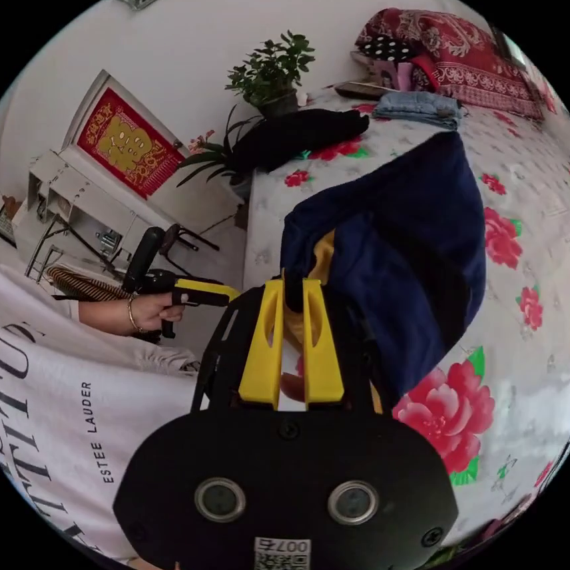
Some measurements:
Between the spot at pixel (x=232, y=132) and the spot at pixel (x=158, y=155), the one that lies farther from the camera is the spot at pixel (x=158, y=155).
The z-distance from the camera to the spot at pixel (x=198, y=267) is 221 cm.
The picture puts the spot at pixel (x=339, y=137) at a depth of 50 cm.
